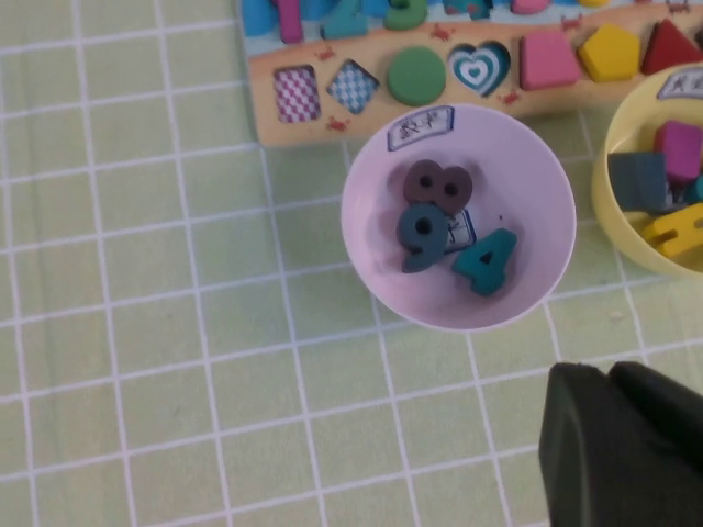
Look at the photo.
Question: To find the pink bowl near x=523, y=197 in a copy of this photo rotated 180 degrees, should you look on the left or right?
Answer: left

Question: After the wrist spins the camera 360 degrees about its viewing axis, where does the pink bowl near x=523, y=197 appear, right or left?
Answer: right

